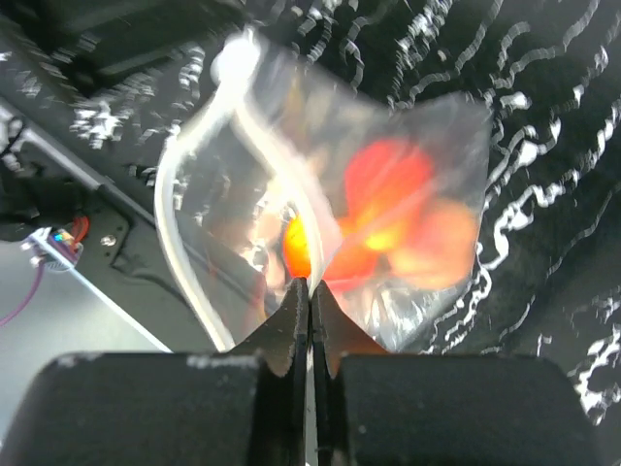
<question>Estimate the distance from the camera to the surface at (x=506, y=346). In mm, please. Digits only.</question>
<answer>373</answer>
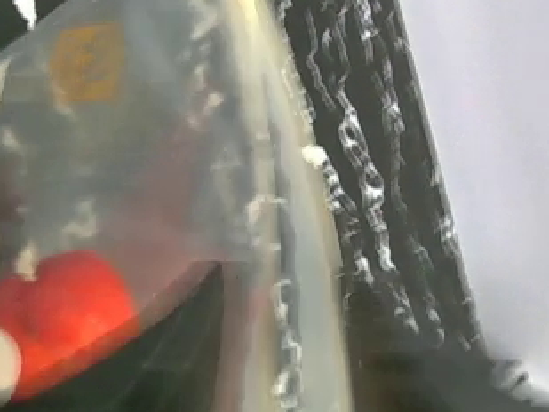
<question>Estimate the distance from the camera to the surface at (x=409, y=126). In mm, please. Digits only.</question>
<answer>637</answer>
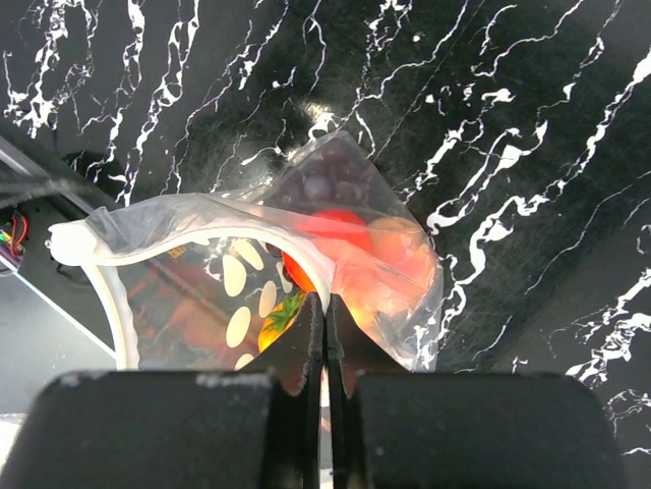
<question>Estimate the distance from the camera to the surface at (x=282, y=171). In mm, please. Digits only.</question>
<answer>371</answer>
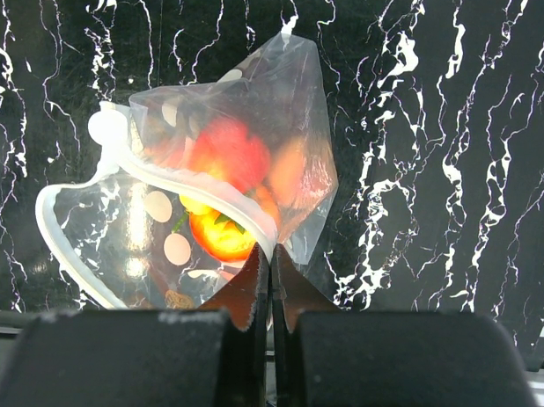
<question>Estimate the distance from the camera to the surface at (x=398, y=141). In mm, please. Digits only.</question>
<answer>380</answer>
